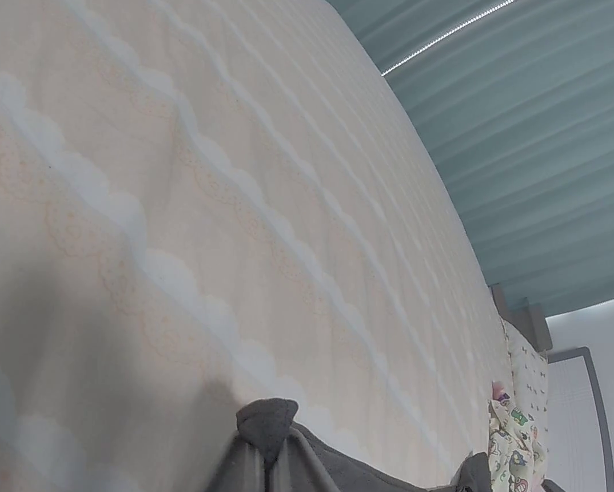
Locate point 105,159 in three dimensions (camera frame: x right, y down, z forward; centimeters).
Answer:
(-8.4, -3.9, 10.7)

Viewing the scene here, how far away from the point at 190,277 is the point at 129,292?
0.094 ft

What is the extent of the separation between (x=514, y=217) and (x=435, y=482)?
1544mm

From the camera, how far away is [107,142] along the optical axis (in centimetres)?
11.1

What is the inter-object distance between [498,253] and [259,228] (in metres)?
1.790

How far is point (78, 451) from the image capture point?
0.201 ft

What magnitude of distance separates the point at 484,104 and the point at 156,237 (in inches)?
58.63

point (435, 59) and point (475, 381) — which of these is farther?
point (435, 59)

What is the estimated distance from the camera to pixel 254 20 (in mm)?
301

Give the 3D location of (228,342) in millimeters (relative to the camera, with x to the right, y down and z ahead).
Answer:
(-34, 42, 123)

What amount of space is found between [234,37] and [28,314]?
27.9 centimetres

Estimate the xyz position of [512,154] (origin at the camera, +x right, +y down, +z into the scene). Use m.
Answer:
(0.961, -0.436, 1.246)

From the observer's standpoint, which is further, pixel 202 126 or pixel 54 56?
pixel 202 126

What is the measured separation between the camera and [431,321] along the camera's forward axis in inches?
14.50

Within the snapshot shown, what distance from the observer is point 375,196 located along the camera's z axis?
0.343 meters

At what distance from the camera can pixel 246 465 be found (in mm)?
64

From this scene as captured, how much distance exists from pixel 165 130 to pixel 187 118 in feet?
0.071

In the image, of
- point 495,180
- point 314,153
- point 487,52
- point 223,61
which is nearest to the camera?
point 223,61

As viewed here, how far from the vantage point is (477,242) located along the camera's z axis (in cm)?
157.7

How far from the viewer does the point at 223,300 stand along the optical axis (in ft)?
0.423

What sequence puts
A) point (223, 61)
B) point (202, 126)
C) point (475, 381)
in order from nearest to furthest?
point (202, 126), point (223, 61), point (475, 381)

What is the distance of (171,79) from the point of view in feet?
0.518

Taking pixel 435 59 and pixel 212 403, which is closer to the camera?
pixel 212 403
